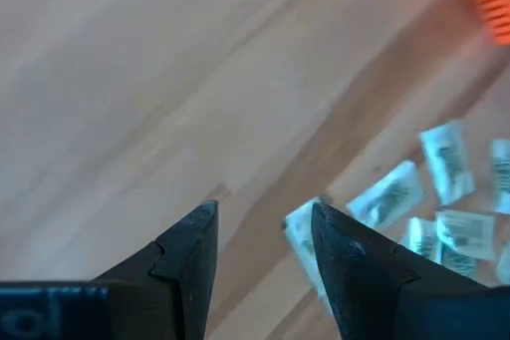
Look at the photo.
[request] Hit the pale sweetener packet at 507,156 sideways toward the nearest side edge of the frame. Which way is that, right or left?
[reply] right
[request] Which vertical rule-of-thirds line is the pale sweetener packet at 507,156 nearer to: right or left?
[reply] right
